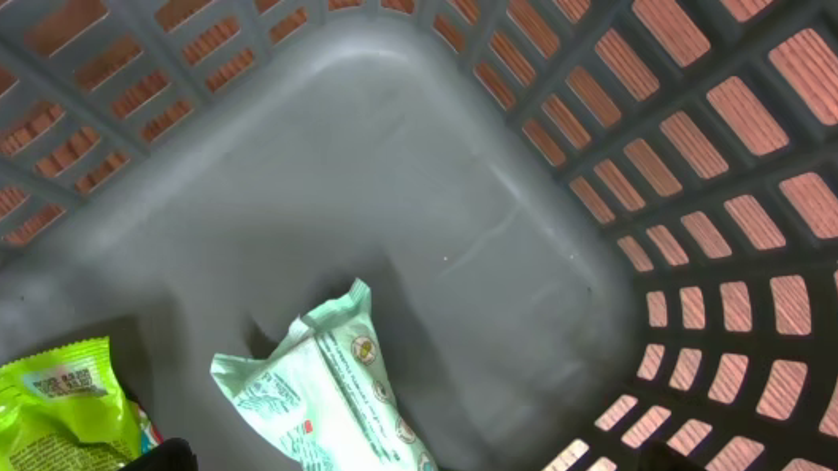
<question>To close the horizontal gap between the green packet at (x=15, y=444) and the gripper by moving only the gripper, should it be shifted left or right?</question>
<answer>left</answer>
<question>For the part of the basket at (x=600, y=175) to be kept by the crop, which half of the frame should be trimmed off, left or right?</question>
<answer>left</answer>
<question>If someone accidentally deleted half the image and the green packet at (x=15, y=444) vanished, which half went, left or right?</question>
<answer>left</answer>
